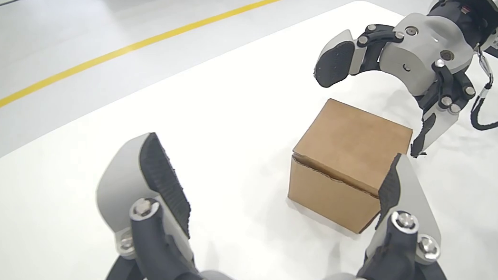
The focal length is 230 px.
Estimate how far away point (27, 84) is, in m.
1.427
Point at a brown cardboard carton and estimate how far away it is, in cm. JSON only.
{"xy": [343, 157], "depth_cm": 17.9}
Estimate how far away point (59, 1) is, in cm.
225.0
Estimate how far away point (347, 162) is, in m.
0.176
